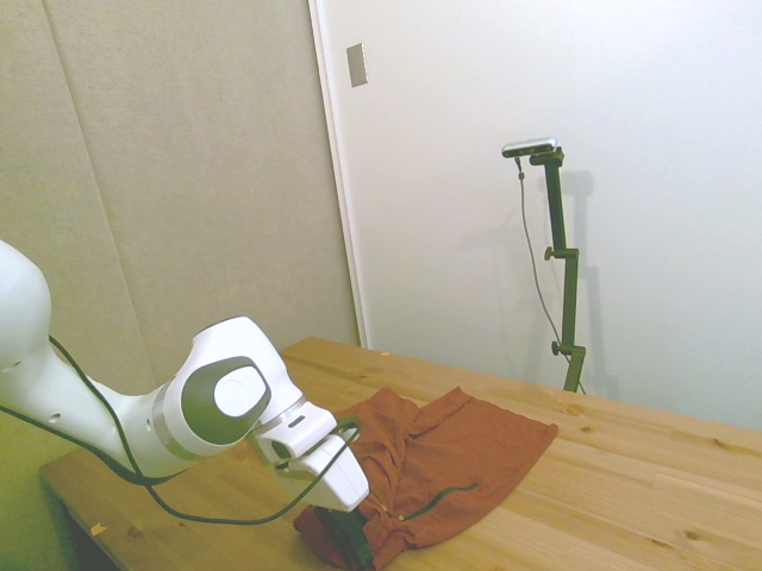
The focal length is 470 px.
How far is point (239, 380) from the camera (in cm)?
49.3
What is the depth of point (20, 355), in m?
0.38
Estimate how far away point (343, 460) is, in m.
0.51
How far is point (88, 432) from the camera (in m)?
0.48
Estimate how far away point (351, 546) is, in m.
0.56
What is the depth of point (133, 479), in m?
0.51
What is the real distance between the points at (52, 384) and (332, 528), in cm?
35.9
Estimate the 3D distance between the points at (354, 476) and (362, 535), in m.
0.12
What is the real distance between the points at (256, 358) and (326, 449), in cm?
13.2
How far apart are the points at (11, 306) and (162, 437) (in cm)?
18.5
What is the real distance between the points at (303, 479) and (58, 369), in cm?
29.0
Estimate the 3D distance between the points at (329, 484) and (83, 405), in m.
0.27
